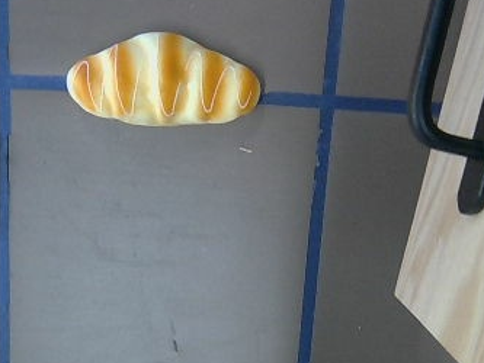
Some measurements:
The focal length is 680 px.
the toy bread roll distance from viewpoint: 0.445 m.
the toy bread roll breadth: 0.060 m.
longest side of the toy bread roll: 0.129 m.
